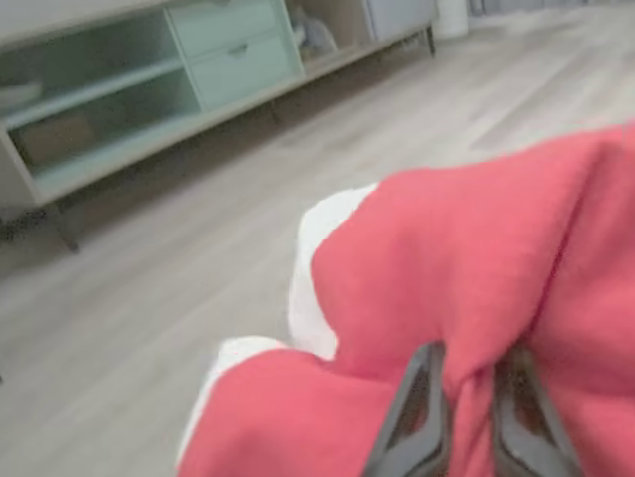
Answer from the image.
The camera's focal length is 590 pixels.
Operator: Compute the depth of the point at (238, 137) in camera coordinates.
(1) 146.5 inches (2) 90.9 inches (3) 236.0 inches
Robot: (2)
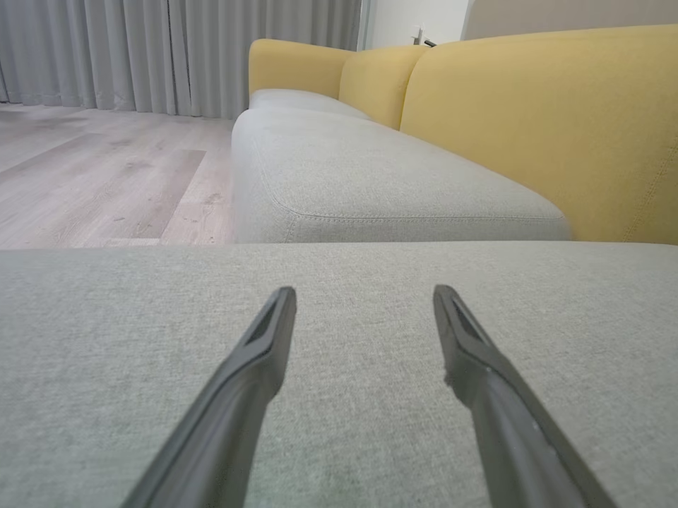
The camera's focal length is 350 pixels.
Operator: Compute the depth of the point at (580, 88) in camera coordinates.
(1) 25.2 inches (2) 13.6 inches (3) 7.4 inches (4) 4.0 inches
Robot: (1)
